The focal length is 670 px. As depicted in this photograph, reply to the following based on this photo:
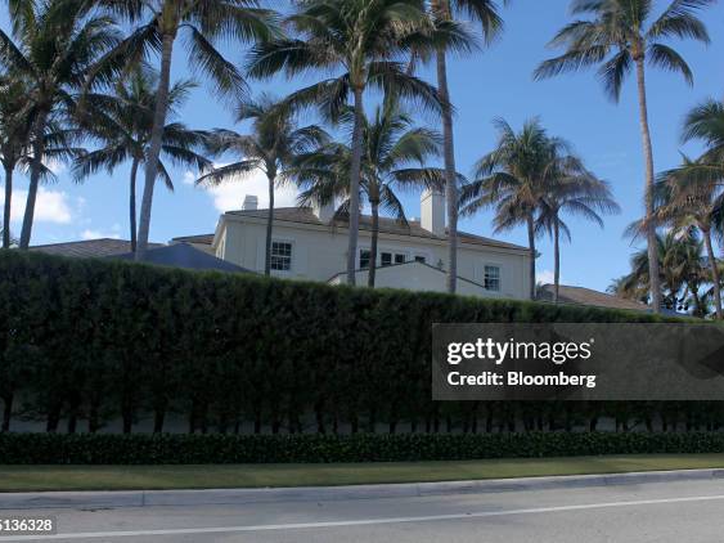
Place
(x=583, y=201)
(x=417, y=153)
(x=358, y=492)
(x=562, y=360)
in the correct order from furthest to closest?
(x=583, y=201)
(x=417, y=153)
(x=562, y=360)
(x=358, y=492)

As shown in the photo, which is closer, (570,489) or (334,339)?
(570,489)

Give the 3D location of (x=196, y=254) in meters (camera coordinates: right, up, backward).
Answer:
(-4.97, 0.52, -19.95)

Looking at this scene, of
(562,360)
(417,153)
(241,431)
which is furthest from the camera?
(417,153)

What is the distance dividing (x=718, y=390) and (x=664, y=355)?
7.16 ft

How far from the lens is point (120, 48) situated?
55.9 feet

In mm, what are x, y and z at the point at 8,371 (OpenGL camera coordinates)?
(-5849, -1649, -11010)

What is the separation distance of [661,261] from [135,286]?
49972 mm

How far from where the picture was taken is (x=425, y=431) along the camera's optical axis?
14892mm

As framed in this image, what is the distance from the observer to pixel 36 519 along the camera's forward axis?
7.45m

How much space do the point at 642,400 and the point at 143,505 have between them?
526 inches

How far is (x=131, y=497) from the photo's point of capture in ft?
28.1

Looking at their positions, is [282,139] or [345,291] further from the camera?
[282,139]

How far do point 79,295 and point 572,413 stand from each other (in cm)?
1151

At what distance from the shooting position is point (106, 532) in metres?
6.92

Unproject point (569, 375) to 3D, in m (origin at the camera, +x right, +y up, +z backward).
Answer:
(5.08, -2.54, -16.33)

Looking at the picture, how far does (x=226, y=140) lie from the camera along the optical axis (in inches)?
1079

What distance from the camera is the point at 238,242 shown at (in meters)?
30.7

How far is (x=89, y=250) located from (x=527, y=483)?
1110 inches

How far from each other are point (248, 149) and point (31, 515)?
2151 centimetres

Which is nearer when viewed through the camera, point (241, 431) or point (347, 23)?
point (241, 431)

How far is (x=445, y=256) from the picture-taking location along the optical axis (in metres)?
34.8

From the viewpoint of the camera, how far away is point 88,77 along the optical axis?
678 inches
